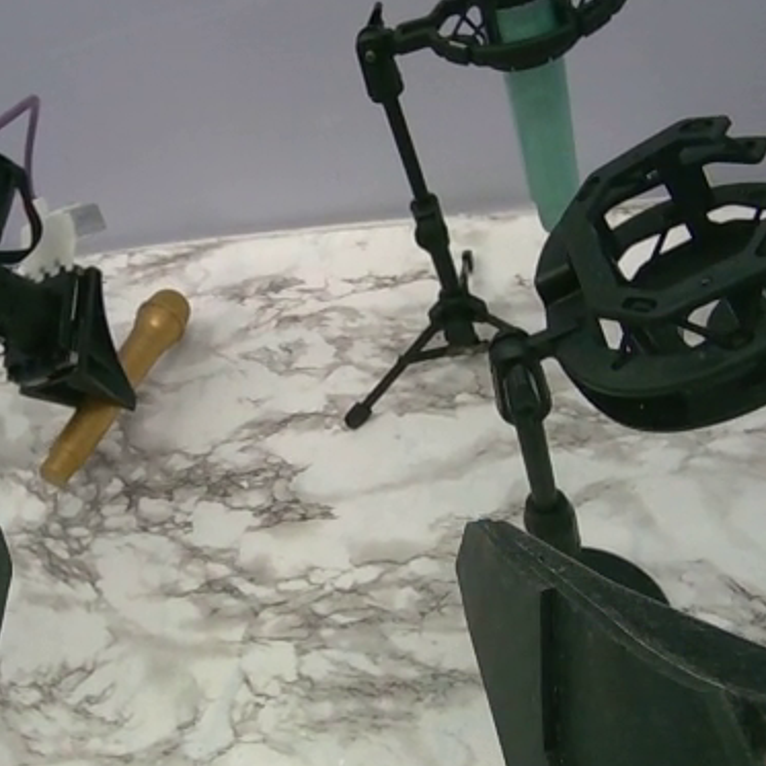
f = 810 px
Input: Does the mint-green microphone near 543,103 lie left or right of the jaws? Answer in a sentence.
Output: The answer is right.
Input: How far ahead of the fingertips is the mint-green microphone near 543,103, measured along the gripper's pointing direction? Round it. Tell me briefly.
Output: 35 cm.
